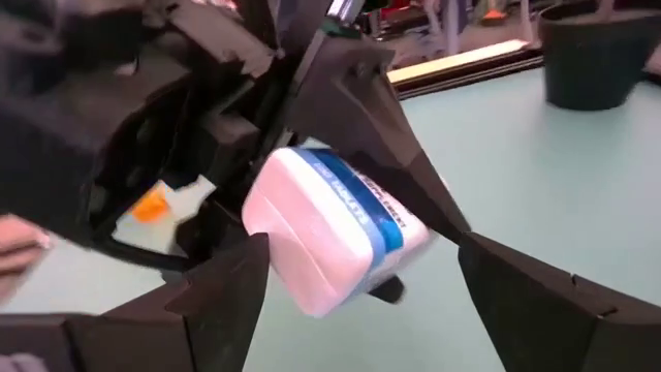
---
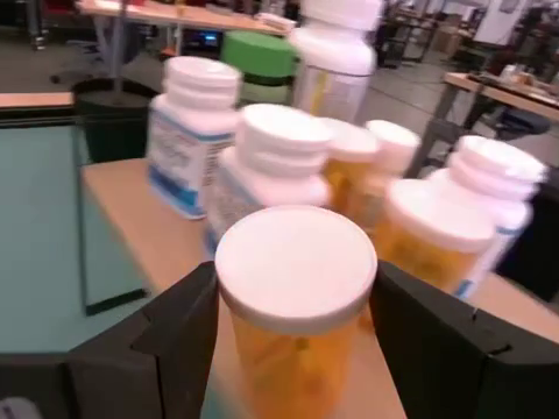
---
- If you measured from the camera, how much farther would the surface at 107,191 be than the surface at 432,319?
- 0.149 m.
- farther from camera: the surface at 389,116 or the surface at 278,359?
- The surface at 389,116.
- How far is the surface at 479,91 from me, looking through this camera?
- 2.135 m.
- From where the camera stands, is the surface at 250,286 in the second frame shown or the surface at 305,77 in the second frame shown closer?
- The surface at 250,286 in the second frame shown.
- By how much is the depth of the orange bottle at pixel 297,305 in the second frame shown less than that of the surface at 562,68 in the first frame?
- 0.267 m.
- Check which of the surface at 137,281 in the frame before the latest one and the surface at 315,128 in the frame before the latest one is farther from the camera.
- The surface at 137,281 in the frame before the latest one.
